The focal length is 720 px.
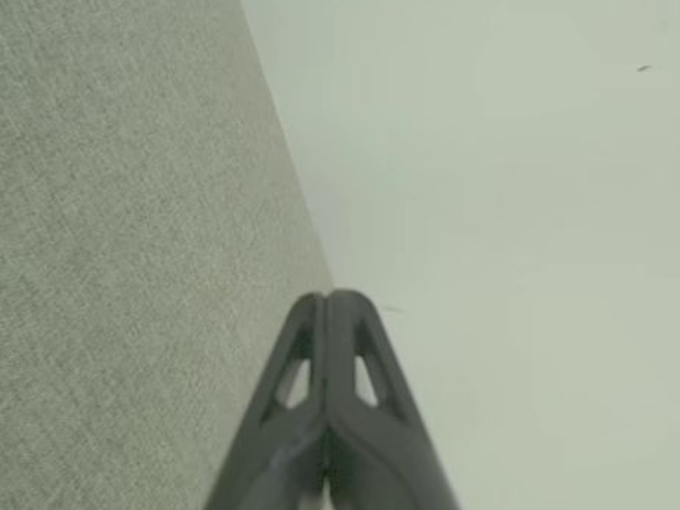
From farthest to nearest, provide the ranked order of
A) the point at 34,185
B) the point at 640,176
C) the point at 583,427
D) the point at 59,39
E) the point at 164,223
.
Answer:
the point at 583,427, the point at 640,176, the point at 164,223, the point at 59,39, the point at 34,185

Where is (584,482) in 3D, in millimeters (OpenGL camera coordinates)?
(259, -241, -744)

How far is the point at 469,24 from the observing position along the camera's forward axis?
56.5 cm

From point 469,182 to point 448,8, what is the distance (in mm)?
143

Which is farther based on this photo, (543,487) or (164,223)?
(543,487)

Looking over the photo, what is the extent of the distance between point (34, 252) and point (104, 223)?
42 millimetres

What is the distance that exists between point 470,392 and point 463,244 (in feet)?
0.528

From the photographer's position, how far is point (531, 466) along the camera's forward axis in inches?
29.15

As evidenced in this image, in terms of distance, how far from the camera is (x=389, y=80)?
0.586 m

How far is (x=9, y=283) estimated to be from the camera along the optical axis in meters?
0.204

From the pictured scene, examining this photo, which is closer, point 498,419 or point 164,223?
point 164,223

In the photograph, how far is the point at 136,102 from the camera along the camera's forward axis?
0.298m

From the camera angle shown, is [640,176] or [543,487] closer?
[640,176]

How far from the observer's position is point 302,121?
602mm

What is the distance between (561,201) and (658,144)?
8.9cm

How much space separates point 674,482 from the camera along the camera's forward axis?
0.737 metres

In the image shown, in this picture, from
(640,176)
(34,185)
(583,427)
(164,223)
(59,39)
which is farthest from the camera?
(583,427)

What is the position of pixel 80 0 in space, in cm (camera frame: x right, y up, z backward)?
(-10.0, 9.8, -27.6)

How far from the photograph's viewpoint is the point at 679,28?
557mm

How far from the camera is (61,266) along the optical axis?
8.95 inches

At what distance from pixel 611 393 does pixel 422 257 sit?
0.238 meters

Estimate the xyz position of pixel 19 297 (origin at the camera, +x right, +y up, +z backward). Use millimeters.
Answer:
(-95, -13, -207)

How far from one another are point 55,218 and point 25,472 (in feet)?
0.270
